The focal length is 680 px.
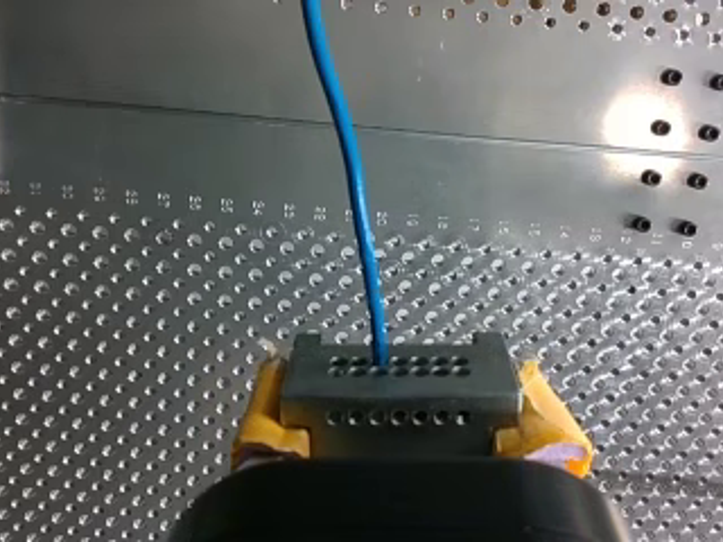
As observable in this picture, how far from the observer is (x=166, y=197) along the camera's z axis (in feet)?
1.447

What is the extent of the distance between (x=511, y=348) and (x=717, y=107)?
198 mm

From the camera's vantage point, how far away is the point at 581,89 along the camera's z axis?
414 millimetres

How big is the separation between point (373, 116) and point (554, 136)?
0.371ft

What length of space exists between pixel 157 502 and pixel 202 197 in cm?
23.2

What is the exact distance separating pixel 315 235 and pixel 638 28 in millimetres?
232

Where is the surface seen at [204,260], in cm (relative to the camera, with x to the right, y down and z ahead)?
(-10.3, -0.7, 45.2)

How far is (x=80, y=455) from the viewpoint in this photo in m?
0.495

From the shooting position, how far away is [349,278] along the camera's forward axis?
0.456 meters

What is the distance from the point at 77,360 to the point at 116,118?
167mm

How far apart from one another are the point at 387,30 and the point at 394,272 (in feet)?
0.493

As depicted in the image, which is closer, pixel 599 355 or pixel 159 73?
pixel 159 73

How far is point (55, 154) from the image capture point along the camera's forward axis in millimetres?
435

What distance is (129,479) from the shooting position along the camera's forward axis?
50.0 centimetres

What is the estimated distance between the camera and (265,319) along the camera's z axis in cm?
46.2

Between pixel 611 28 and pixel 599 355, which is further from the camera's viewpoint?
pixel 599 355

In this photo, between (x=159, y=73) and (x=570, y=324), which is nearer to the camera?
(x=159, y=73)

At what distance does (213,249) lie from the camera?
45.0cm

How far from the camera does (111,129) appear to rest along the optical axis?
0.430 metres

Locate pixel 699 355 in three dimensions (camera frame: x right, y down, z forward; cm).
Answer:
(23.3, 5.8, 46.1)

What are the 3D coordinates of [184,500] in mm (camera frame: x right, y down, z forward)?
(-130, 169, 503)
